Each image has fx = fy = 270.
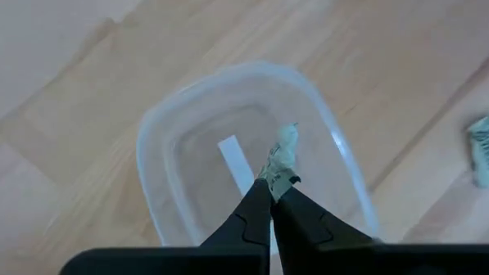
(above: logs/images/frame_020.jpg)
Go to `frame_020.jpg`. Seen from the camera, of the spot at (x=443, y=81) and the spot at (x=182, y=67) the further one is the spot at (x=443, y=81).
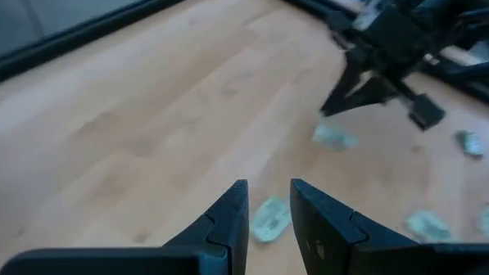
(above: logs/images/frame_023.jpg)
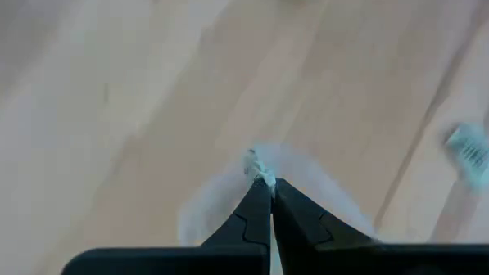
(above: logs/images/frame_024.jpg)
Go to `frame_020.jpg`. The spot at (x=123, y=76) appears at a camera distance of 146 mm.
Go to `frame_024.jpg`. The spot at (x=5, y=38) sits 179 mm from the camera.
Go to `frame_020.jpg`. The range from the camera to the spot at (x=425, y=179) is 181 mm.
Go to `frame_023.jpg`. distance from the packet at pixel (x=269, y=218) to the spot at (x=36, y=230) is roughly 203 mm
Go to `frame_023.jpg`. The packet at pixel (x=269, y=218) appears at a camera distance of 262 mm.
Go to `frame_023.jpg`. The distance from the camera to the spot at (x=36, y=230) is 214 mm.
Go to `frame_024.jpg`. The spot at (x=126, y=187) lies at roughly 177 mm from the camera.
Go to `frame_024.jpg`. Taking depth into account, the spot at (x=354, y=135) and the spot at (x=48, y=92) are 221 mm apart.
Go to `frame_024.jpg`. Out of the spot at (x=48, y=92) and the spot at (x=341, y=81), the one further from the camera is the spot at (x=341, y=81).
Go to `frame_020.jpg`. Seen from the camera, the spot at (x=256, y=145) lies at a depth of 159 mm.
